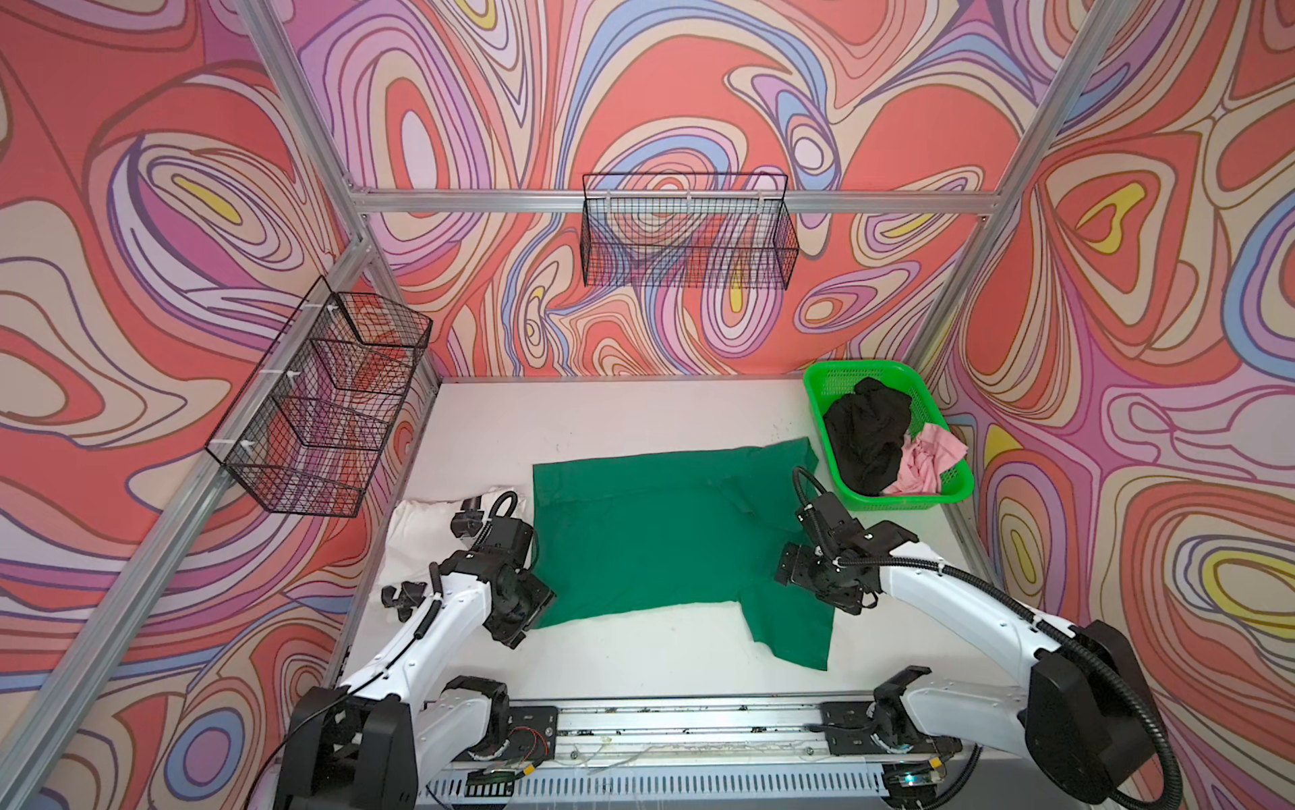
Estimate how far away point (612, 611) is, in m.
0.86
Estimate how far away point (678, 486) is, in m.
1.02
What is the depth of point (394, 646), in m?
0.48
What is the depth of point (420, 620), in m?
0.51
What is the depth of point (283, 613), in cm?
75.5
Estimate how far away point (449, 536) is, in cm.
90.9
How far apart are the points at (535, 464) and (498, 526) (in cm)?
36.2
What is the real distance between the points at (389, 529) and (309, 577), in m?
0.14
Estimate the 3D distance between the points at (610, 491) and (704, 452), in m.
0.23
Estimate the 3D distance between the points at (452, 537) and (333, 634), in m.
0.26
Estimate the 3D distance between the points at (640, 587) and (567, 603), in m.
0.13
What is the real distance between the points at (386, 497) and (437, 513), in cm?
18.6
